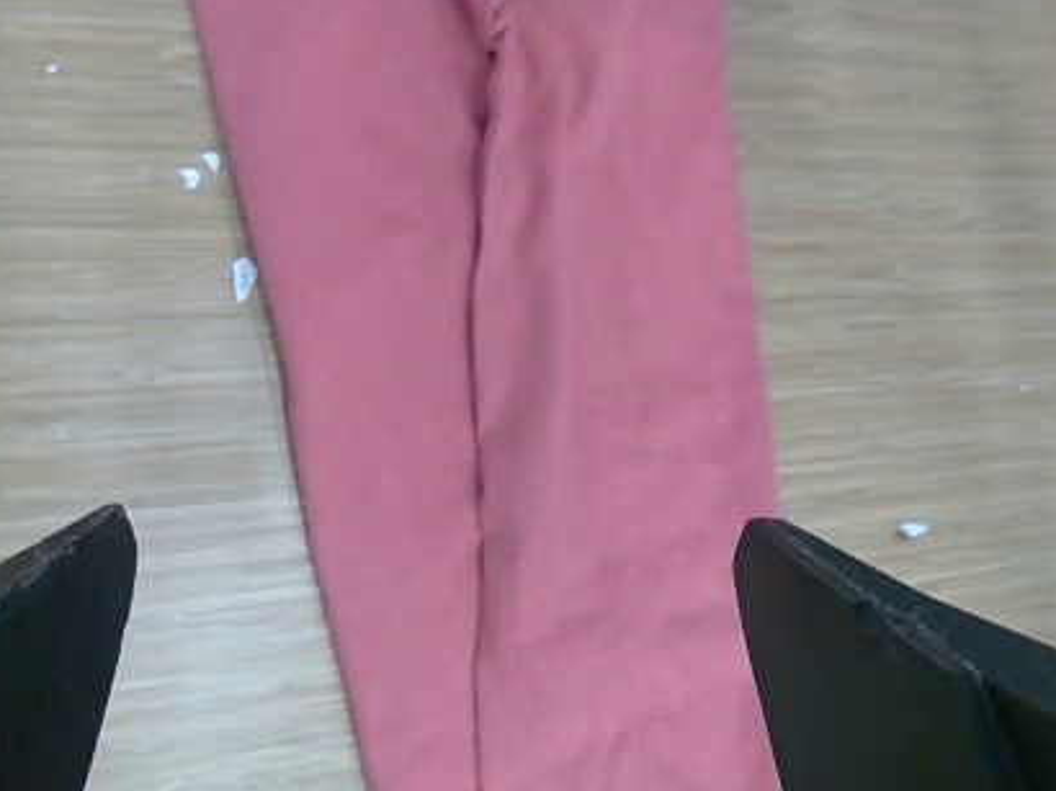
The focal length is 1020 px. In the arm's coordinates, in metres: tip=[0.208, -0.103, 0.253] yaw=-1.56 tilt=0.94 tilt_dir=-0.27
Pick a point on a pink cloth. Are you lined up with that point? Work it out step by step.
Pink cloth: at (459, 9)
Where the gripper would land, going straight down: (221, 466)
Error right in the image: about 0.093 m
Error up in the image: about 0.183 m
Image right, in the arm's axes = (cos(yaw), sin(yaw)) = (cos(-1.56), sin(-1.56)) = (0.011, -1.000)
Image up, in the arm's axes = (-sin(yaw), cos(yaw)) = (1.000, 0.011)
Move = error right * image right + error up * image up = 0.093 * (0.011, -1.000) + 0.183 * (1.000, 0.011) = (0.184, -0.091) m
Target = tip + move = (0.208, -0.103) + (0.184, -0.091) = (0.392, -0.194) m
Distance to move = sqrt(0.184^2 + (-0.091)^2) = 0.205 m
Lined up (within 0.02 m)? 0.205 >= 0.02, so no
